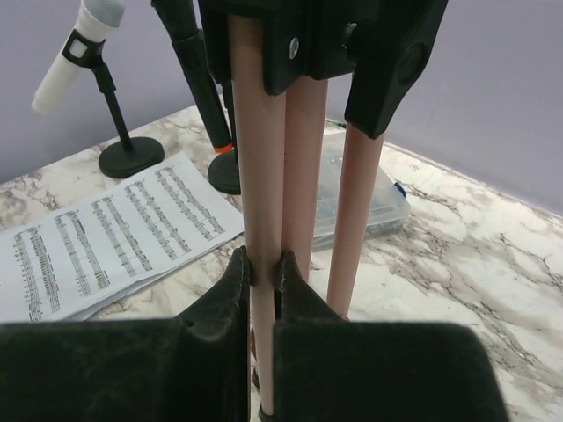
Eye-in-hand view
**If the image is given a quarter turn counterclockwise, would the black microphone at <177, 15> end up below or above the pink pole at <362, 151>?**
below

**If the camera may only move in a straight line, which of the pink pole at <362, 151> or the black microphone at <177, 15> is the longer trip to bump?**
the black microphone

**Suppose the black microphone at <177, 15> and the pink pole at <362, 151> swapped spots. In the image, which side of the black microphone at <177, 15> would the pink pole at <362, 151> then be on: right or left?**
left

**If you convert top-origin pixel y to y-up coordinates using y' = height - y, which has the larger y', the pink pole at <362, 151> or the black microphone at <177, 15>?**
the black microphone

